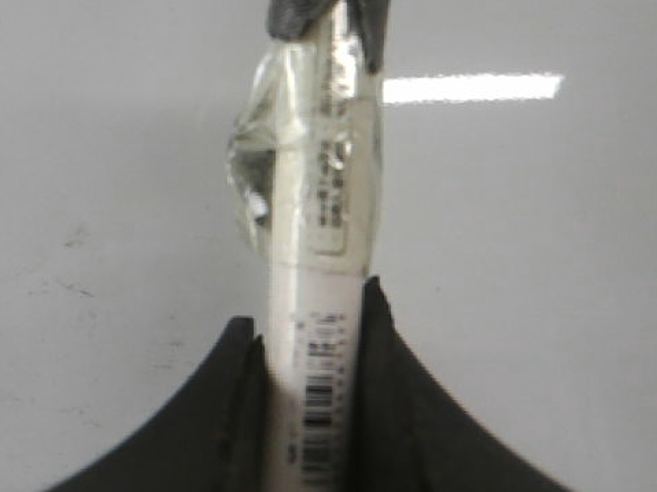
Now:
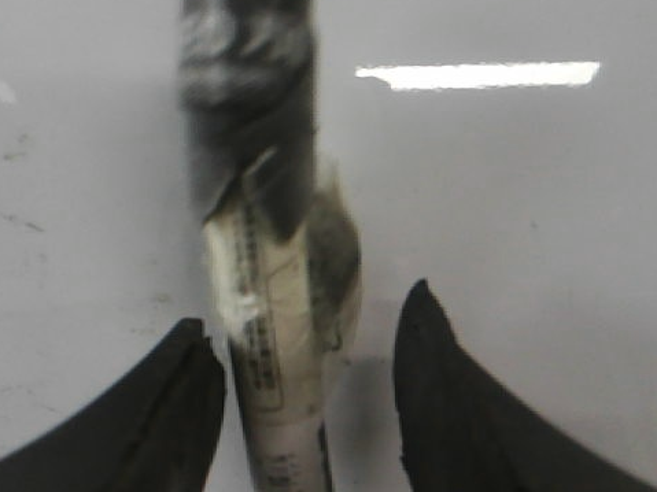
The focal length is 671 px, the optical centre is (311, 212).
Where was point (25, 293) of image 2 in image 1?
[75, 339]
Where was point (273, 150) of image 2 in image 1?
moved
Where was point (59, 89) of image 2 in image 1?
[102, 195]
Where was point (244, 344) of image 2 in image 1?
moved
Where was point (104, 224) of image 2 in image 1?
[133, 288]
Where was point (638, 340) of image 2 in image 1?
[512, 364]
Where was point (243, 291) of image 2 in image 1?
moved
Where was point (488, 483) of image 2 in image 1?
on the gripper
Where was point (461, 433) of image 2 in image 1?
on the gripper
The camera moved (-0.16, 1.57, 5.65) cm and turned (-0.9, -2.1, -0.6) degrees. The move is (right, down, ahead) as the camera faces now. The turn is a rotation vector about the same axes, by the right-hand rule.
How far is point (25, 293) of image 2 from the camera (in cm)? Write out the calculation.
In image 1: (75, 339)
Lens distortion: small
Corrected for the turn = (75, 339) rotated by (0.9, 2.1, 0.6) degrees = (102, 324)
Shift in x = 102 − 25 = 77 px
Pixels from centre = 102 − 311 = -209 px
Depth = (focal length × move right − pixels from centre × move ahead) ÷ shift = (671 × (-0.16) − (-209) × 5.65) ÷ 77 = (-107.36 − (-1180.85)) ÷ 77 = 1073.49 ÷ 77 = 13.9 cm
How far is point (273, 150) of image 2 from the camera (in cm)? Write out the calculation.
In image 1: it moved, so can't triangulate
Estimated depth ≈ 10.1 cm
